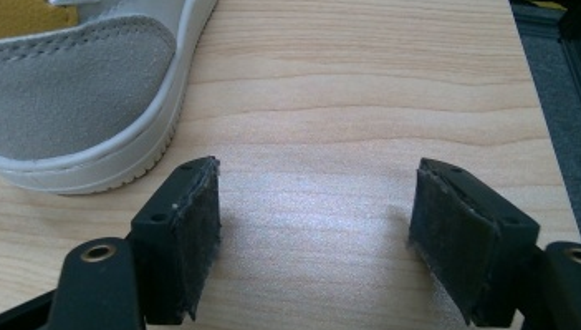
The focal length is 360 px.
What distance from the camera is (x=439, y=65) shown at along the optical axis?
140 mm

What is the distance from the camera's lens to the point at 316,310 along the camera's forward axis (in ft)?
0.31

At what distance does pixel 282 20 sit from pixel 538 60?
113.7cm

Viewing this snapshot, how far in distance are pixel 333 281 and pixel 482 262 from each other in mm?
42

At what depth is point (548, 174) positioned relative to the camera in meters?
0.12

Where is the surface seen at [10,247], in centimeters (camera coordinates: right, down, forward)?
(-8.1, 2.4, 10.2)

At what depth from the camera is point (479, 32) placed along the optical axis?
0.15 m

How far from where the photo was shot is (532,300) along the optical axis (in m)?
0.07

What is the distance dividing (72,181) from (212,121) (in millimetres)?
47

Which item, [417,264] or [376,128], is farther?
[376,128]

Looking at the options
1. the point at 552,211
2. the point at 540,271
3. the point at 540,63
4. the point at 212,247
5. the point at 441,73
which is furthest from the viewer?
the point at 540,63

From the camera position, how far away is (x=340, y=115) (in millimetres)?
127

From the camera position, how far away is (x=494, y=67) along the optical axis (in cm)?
14.1

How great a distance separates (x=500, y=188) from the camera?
0.375 ft

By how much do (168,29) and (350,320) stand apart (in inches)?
3.74

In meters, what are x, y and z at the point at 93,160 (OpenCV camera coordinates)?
(-0.052, -0.001, 0.094)

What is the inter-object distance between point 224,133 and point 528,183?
3.97 inches

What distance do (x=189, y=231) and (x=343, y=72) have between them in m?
0.09

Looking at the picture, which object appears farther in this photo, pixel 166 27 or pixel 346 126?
pixel 346 126

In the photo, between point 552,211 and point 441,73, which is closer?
point 552,211

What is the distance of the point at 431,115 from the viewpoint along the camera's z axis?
0.13 meters

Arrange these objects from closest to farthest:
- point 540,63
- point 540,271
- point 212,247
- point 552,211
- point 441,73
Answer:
point 540,271
point 212,247
point 552,211
point 441,73
point 540,63

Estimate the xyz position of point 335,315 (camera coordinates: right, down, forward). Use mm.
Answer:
(12, 40, 95)
